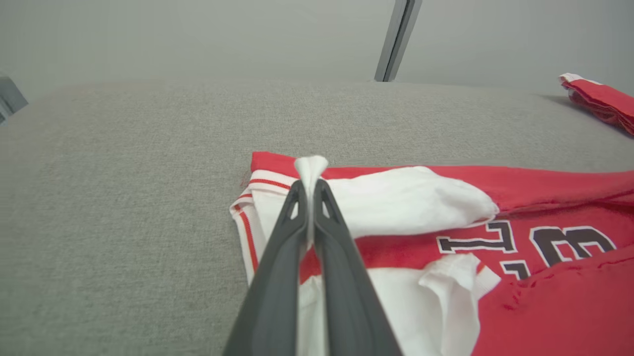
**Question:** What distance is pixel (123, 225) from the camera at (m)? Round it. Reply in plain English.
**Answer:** The distance between the lens and pixel (123, 225) is 0.17 m.

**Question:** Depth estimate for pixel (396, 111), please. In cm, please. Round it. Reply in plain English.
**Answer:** The distance between the lens and pixel (396, 111) is 32 cm.

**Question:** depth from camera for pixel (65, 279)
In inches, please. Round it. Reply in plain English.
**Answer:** In this image, the depth of pixel (65, 279) is roughly 5 in.

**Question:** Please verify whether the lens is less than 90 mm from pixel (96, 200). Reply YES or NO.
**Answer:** NO

